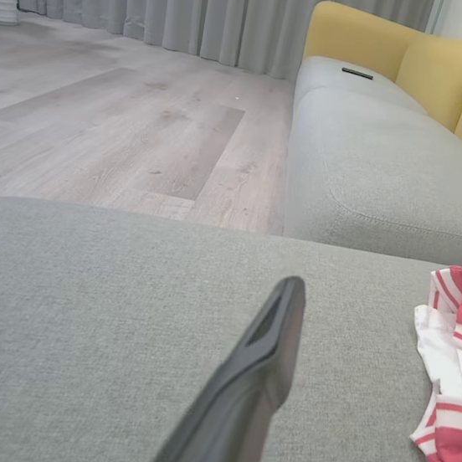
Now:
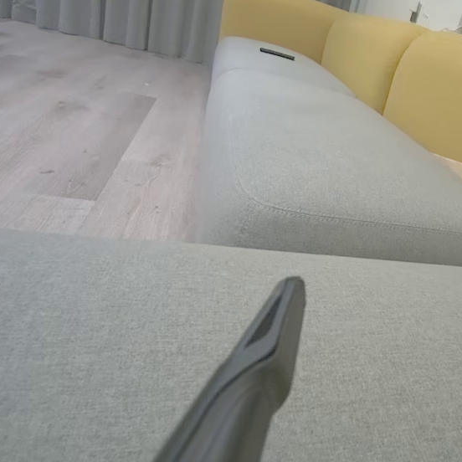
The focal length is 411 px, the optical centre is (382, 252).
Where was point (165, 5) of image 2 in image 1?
[256, 26]
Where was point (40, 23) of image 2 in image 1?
[147, 40]
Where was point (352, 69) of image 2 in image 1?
[427, 89]
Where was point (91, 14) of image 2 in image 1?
[191, 33]
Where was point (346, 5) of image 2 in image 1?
[422, 26]
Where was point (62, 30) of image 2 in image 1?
[165, 46]
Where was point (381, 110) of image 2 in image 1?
[453, 129]
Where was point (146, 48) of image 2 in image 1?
[237, 65]
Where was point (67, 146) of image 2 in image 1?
[171, 150]
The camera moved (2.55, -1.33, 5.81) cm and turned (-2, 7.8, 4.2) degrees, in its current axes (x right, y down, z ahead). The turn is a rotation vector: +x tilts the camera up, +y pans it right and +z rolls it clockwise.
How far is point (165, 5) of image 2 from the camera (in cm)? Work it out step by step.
In image 1: (256, 26)
Lens distortion: too large to triangulate
Depth: about 290.2 cm
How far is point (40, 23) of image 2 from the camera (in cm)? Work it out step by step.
In image 1: (147, 40)
Lens distortion: too large to triangulate
Depth: about 268.8 cm
